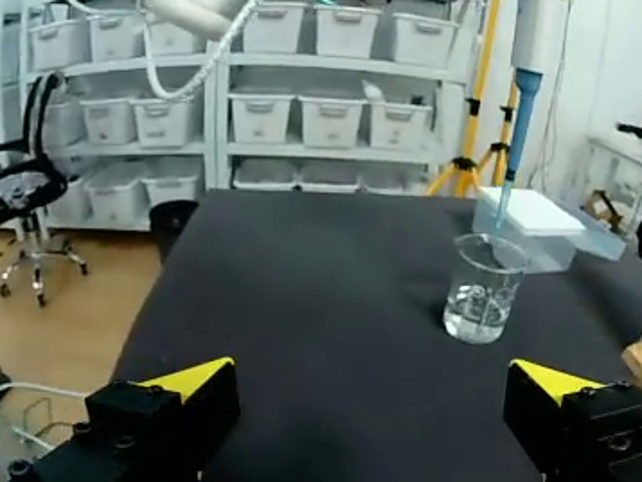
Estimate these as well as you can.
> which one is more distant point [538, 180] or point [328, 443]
Point [538, 180]
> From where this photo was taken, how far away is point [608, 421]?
0.06m
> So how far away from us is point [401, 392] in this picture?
0.26m
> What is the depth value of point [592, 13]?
1.76m
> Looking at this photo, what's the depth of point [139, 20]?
1.39m
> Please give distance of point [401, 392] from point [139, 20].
1.83m
